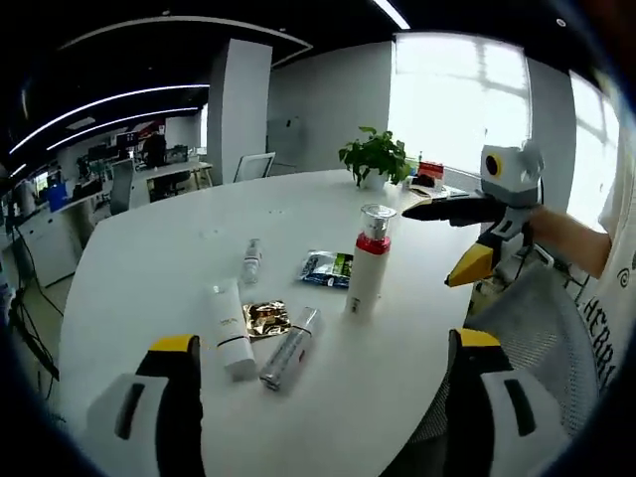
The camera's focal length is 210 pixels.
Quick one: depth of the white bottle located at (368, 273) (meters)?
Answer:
0.254 m
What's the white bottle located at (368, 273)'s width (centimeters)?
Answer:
4.1 cm
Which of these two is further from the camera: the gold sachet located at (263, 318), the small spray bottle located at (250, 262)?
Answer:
the small spray bottle
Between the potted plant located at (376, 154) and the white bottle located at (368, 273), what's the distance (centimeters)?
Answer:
86.0 cm
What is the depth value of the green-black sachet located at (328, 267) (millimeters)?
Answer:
406 mm
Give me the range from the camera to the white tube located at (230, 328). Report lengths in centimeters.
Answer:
22.8 cm
